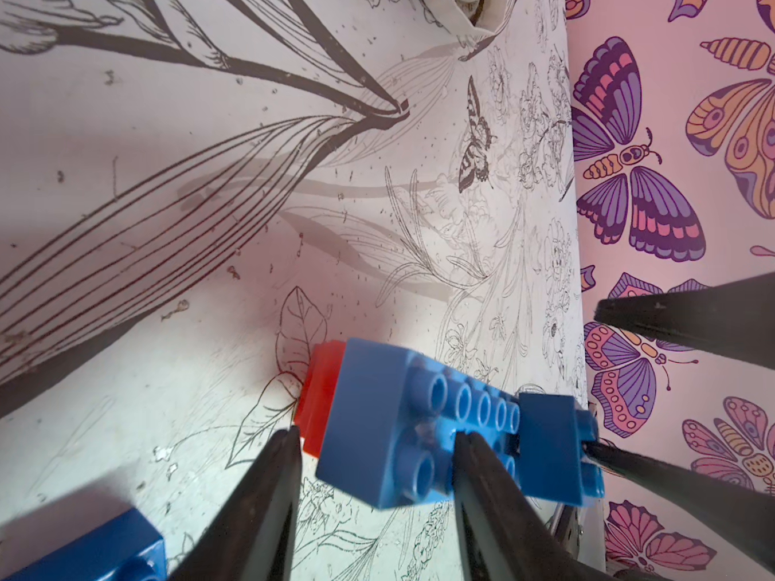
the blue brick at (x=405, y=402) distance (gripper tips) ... 18 mm
